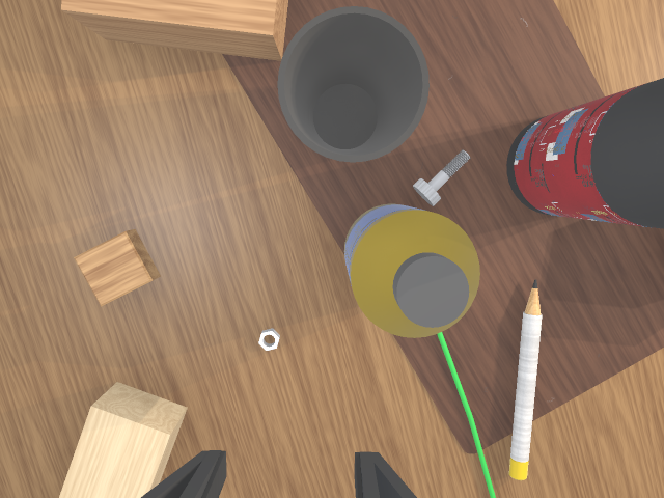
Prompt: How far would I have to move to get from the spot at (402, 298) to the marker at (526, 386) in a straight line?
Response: 19.1 cm

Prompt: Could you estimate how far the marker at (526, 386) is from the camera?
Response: 36.6 cm

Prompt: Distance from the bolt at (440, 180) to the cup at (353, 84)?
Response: 8.4 cm

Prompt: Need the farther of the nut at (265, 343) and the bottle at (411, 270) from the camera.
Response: the nut

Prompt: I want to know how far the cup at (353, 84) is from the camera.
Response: 34.9 cm

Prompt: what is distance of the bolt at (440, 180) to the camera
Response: 34.8 cm

